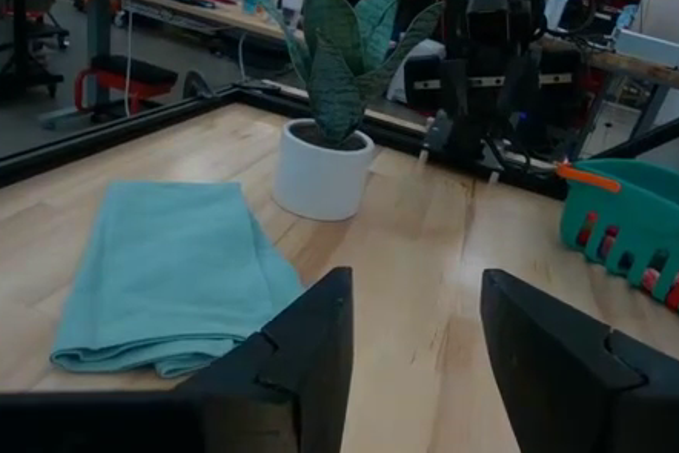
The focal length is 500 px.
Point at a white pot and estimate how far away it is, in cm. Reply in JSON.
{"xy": [320, 175], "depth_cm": 47.7}
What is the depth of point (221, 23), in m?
2.112
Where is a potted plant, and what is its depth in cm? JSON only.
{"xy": [344, 65], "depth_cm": 42.5}
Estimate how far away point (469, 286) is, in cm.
45.0
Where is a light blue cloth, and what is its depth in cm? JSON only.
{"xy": [183, 283], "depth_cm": 34.1}
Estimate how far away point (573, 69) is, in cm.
52.0
